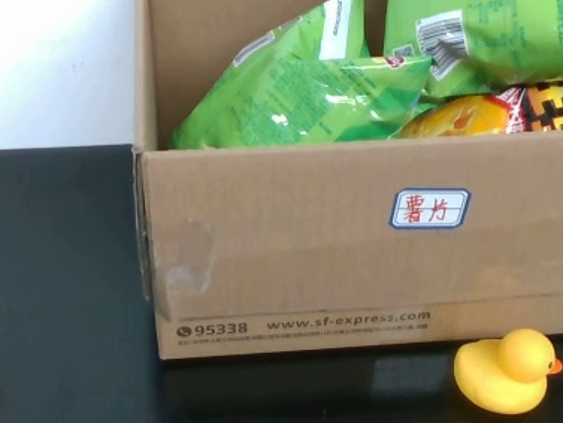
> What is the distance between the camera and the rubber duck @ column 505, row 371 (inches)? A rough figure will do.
roughly 19 inches
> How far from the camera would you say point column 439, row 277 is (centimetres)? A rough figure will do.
roughly 49 centimetres
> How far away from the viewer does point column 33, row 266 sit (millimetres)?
roughly 570 millimetres
